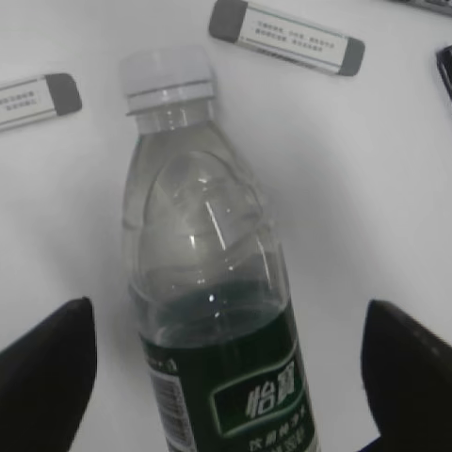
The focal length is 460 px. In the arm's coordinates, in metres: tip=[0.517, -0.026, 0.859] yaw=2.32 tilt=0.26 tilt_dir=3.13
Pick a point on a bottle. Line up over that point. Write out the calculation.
Bottle: at (208, 282)
Spot straight below the gripper: (208, 298)
Error right in the image: about 0.001 m
Error up in the image: about 0.005 m
Image right, in the arm's axes = (cos(yaw), sin(yaw)) = (cos(2.32), sin(2.32)) = (-0.681, 0.732)
Image up, in the arm's axes = (-sin(yaw), cos(yaw)) = (-0.732, -0.681)
Move = error right * image right + error up * image up = 0.001 * (-0.681, 0.732) + 0.005 * (-0.732, -0.681) = (-0.004, -0.003) m
New position = tip + move = (0.517, -0.026) + (-0.004, -0.003) = (0.513, -0.029) m
Length of the move = sqrt((-0.004)^2 + (-0.003)^2) = 0.005 m
Lined up before moving (within 0.02 m)? 0.005 < 0.02, so yes
